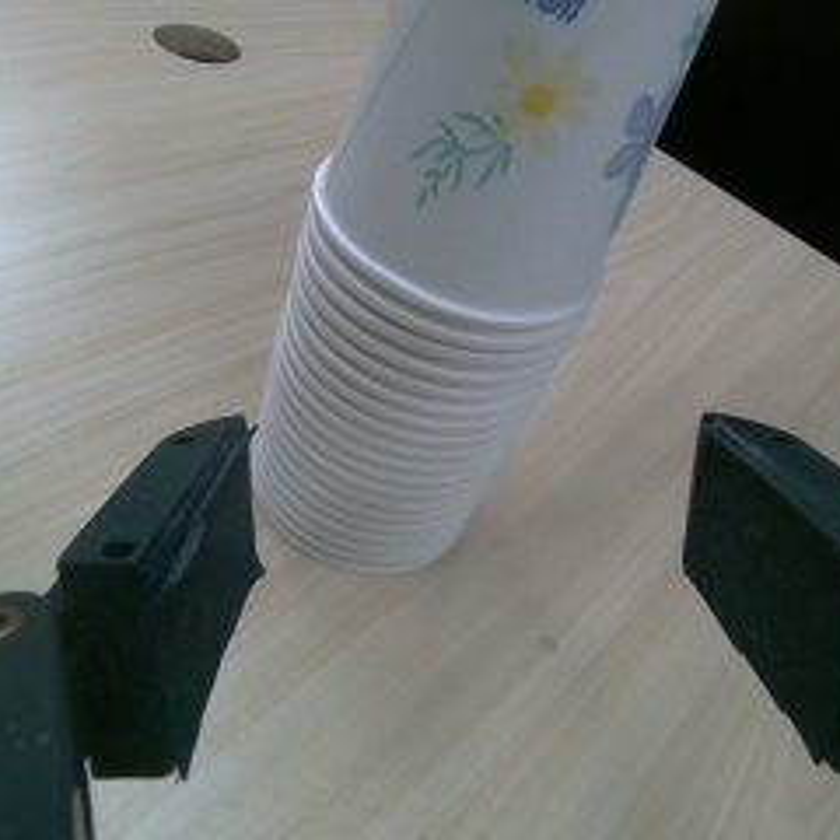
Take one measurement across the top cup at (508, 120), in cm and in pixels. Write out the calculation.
Real size ≈ 5.6 cm
Edge pixels: (374, 65), (639, 175)
Size in pixels = sqrt((639 - 374)^2 + (175 - 65)^2) = 287 px
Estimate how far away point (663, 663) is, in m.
0.24
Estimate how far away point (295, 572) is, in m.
0.22
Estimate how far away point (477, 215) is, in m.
0.15
